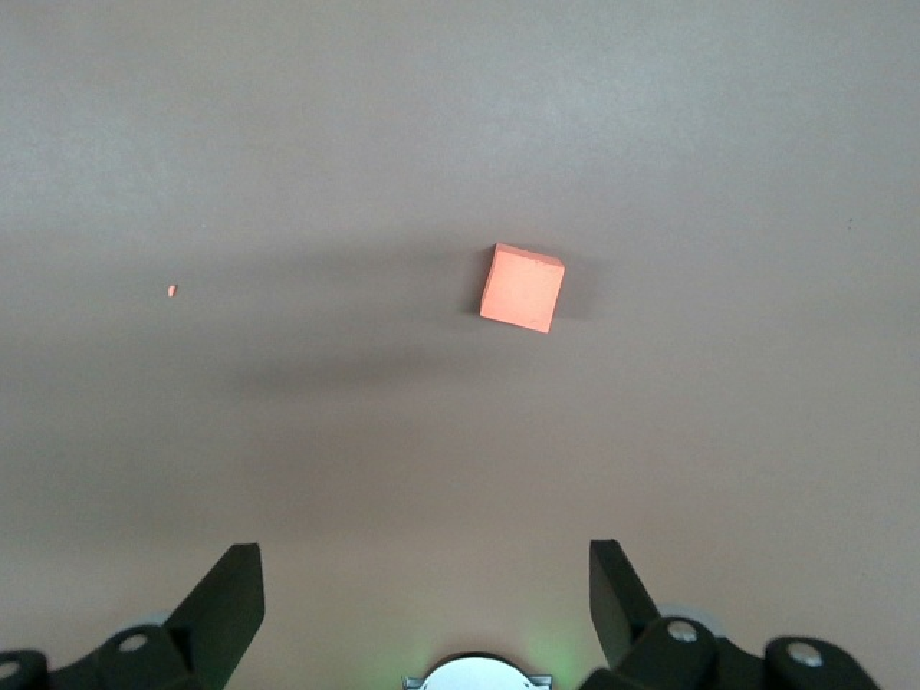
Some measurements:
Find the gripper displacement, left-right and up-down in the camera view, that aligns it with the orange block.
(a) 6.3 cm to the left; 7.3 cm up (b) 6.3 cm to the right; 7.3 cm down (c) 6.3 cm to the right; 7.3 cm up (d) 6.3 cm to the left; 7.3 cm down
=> (c)
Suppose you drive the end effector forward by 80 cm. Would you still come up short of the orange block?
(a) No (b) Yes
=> (a)
